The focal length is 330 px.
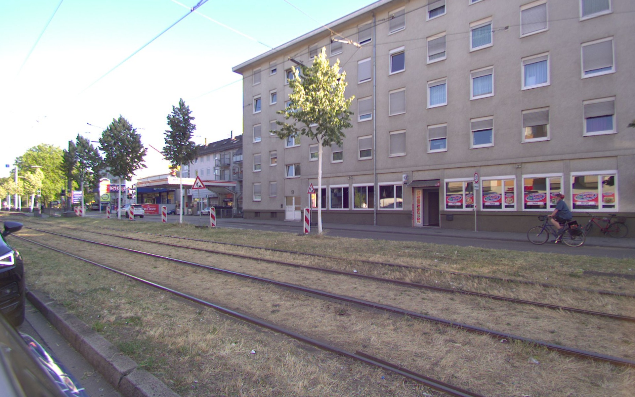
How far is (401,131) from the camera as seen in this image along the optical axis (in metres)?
21.7

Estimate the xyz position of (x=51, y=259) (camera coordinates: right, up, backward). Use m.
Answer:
(-6.49, -1.51, -8.20)

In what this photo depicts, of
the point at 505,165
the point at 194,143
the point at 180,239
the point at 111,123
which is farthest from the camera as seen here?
the point at 111,123

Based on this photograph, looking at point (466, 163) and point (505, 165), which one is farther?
point (466, 163)

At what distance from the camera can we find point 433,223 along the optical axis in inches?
928

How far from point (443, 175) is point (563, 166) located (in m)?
5.77

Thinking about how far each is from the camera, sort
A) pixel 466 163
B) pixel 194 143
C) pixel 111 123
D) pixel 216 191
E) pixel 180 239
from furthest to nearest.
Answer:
pixel 216 191 > pixel 111 123 > pixel 194 143 > pixel 466 163 > pixel 180 239

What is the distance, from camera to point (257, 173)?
1217 inches

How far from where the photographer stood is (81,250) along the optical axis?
1068cm

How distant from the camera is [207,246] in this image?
11.6 metres

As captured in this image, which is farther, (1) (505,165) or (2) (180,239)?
(1) (505,165)

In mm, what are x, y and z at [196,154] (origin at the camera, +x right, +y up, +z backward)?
(-7169, 2606, -20445)

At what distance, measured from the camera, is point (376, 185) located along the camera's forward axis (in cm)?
2275

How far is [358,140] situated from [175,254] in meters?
17.0

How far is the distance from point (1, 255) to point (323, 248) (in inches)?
306

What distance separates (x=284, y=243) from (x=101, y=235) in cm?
1037

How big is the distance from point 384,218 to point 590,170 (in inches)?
433

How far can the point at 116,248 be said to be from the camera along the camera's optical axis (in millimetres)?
10939

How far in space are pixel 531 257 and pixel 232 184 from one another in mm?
49257

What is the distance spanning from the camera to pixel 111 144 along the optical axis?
2678cm

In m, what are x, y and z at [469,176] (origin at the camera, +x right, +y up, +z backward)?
(8.96, 1.16, -18.89)

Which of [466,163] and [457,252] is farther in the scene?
[466,163]

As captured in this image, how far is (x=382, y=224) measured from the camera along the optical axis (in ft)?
73.5
